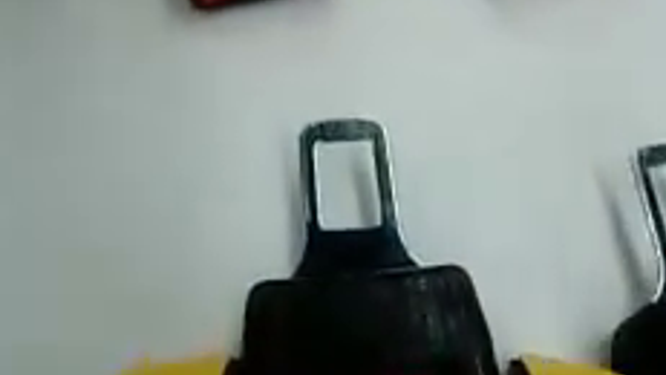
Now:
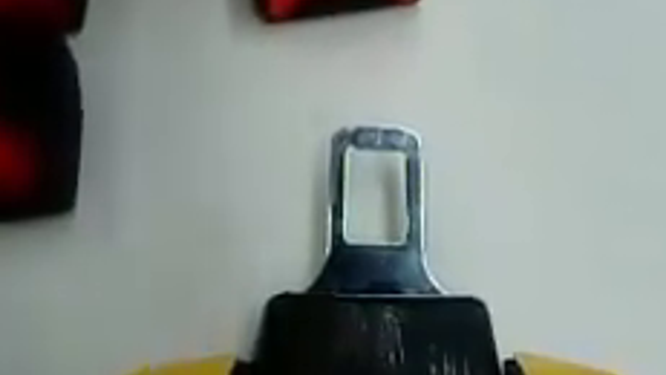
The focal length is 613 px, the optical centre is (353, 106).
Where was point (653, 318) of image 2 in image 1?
out of view
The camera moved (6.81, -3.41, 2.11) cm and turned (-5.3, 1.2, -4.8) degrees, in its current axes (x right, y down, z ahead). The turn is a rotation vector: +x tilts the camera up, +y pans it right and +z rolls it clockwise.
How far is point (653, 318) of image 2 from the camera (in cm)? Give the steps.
Match in image 1: out of view, so can't triangulate
Depth by eye ≈ 14.5 cm
